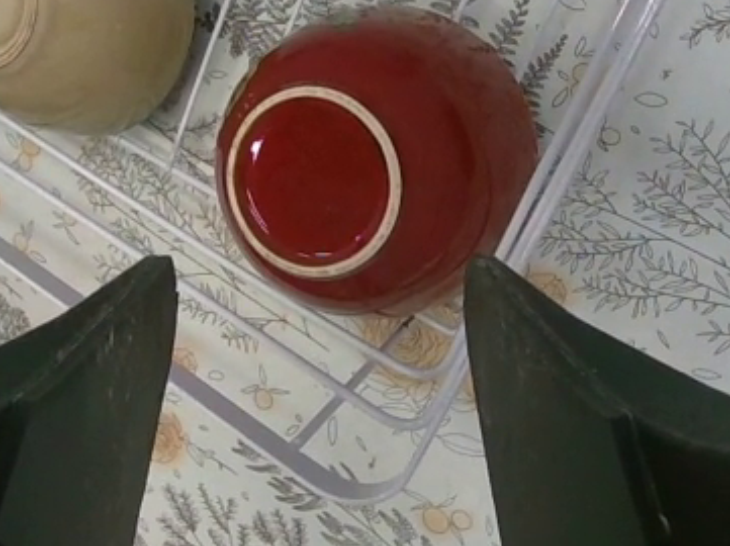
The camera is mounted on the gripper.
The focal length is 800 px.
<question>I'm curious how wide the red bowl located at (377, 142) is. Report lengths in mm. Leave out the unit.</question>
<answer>97</answer>
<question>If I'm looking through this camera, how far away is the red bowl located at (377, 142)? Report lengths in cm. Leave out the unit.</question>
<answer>23.4</answer>
